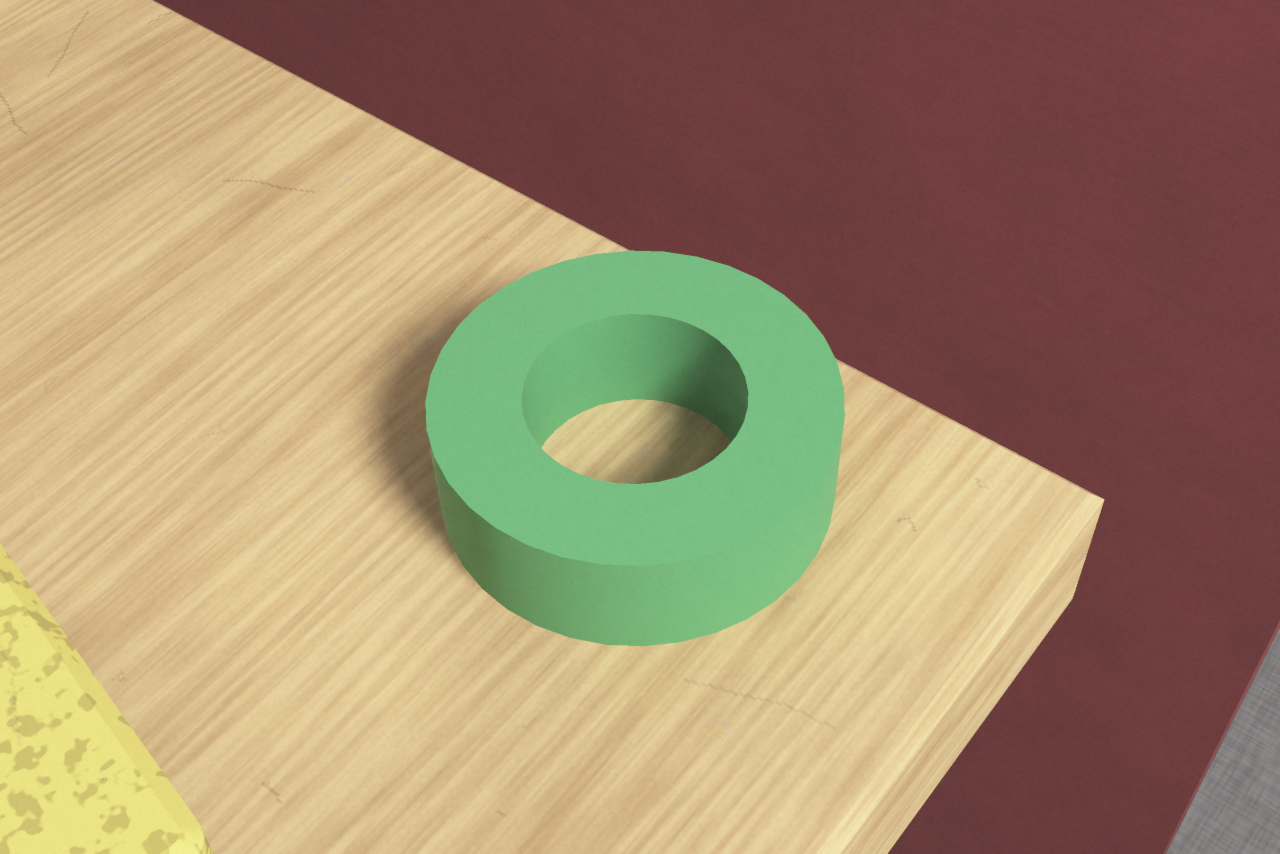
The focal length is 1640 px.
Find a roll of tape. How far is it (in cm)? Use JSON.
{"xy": [644, 534], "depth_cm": 21.5}
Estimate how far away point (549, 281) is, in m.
0.246
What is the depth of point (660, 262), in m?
0.248
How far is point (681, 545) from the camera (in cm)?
21.4
